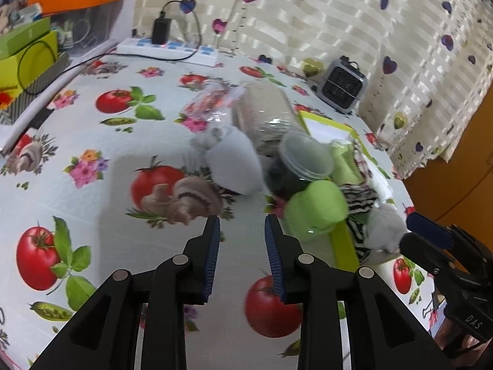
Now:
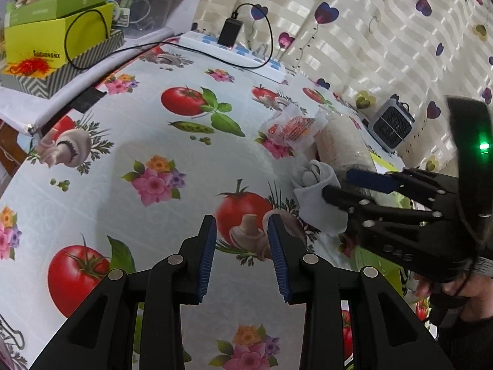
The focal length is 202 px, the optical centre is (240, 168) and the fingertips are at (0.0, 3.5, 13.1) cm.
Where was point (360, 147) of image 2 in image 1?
[277, 106]
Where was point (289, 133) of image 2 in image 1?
[205, 108]
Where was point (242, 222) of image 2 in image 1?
[153, 191]
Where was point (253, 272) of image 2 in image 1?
[164, 235]
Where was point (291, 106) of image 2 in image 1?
[211, 83]
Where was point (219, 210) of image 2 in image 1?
[133, 183]
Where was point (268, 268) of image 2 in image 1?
[179, 231]
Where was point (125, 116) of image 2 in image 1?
[67, 124]
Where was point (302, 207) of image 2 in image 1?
[212, 171]
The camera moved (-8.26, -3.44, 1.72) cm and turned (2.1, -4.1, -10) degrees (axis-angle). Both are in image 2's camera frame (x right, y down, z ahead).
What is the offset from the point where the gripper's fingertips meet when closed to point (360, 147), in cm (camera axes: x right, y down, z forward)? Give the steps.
Same point in image 1: (277, 106)
Lens distortion: too large to triangulate
Depth ≈ 24.3 cm
Right of the camera ≈ 16.6 cm
Down from the camera ≈ -2.8 cm
From the fingertips = (right, down, depth) − fingertips = (16.6, -2.8, 24.3) − (0.0, 3.5, 13.1) = (16.6, -6.3, 11.2) cm
Between the fingers? no
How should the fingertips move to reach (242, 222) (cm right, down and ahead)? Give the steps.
Same point in image 1: (153, 191)
Lens distortion: too large to triangulate
Depth ≈ 18.8 cm
Right of the camera ≈ 0.2 cm
Down from the camera ≈ 5.2 cm
From the fingertips = (right, down, depth) − fingertips = (0.2, 5.2, 18.8) − (0.0, 3.5, 13.1) = (0.2, 1.7, 5.7) cm
Between the fingers? no
